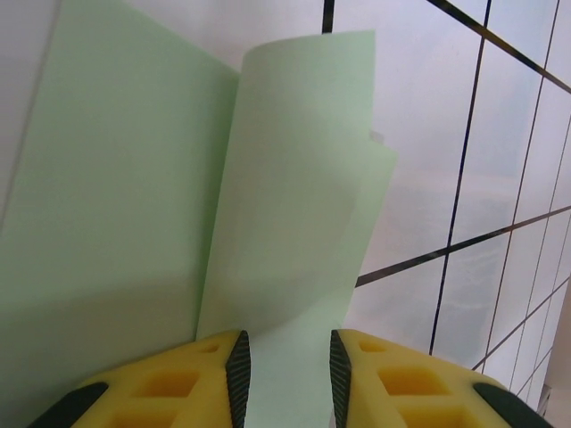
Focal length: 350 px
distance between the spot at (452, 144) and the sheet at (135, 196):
14 cm
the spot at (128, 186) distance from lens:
7 cm
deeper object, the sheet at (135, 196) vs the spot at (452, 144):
the spot at (452, 144)
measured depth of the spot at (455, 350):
21 cm
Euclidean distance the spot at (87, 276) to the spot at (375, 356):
6 cm
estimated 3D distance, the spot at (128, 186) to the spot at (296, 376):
8 cm
